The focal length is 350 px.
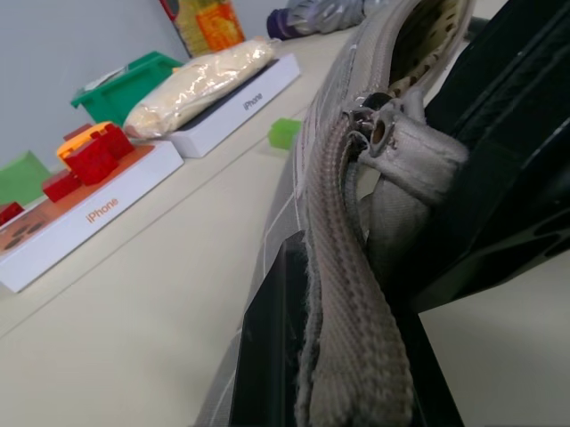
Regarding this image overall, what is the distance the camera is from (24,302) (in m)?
0.259

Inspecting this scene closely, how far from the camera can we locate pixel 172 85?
356 millimetres

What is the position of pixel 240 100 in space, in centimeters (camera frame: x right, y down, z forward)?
(-4.6, -12.1, 37.2)

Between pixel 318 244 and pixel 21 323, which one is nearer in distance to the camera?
pixel 318 244

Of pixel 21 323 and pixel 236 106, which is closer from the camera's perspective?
pixel 21 323

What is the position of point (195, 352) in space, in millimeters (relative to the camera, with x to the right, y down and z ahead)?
(-39, 61, 154)

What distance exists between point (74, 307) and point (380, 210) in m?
0.234

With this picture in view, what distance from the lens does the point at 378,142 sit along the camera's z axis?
62 millimetres

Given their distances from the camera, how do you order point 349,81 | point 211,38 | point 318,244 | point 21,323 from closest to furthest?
point 318,244
point 349,81
point 21,323
point 211,38

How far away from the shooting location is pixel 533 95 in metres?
0.051

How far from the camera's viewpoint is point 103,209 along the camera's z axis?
307 millimetres

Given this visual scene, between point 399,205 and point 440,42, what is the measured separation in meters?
0.077

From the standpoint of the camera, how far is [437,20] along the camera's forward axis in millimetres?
108

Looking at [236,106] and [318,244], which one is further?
[236,106]

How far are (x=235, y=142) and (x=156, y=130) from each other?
8.0cm

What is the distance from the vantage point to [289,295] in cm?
6.3

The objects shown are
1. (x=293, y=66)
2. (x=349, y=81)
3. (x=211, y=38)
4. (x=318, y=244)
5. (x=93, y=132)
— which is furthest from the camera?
(x=211, y=38)

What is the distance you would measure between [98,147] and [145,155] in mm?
43

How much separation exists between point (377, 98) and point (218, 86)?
327 millimetres

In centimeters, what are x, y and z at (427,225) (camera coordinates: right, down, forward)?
(2.4, 0.2, 5.9)

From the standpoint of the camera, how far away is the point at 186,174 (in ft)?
1.083

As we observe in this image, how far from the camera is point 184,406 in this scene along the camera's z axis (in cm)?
13.2
